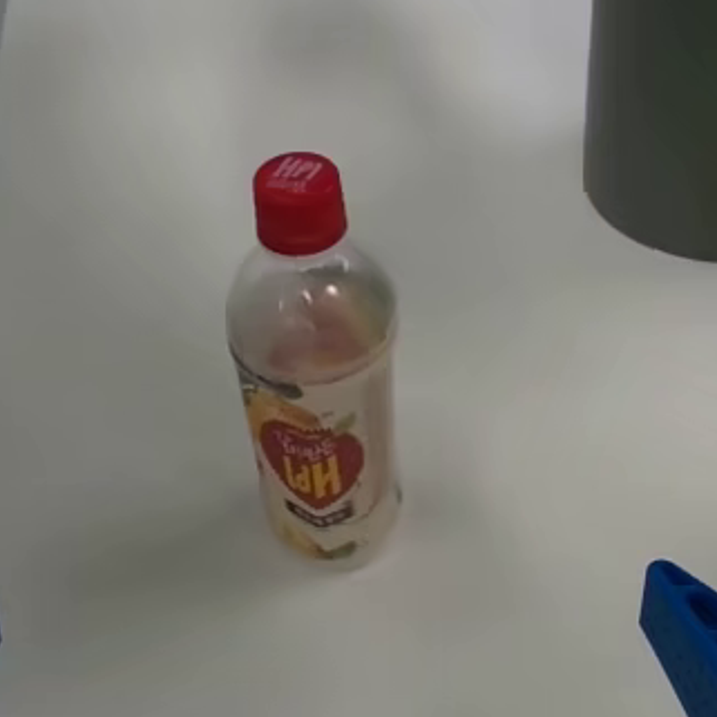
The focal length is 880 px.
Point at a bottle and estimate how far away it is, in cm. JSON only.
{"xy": [311, 338], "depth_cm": 31.5}
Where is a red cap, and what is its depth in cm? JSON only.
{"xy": [293, 204], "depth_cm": 28.7}
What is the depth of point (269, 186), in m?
0.29
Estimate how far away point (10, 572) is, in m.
0.43
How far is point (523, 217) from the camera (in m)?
0.60
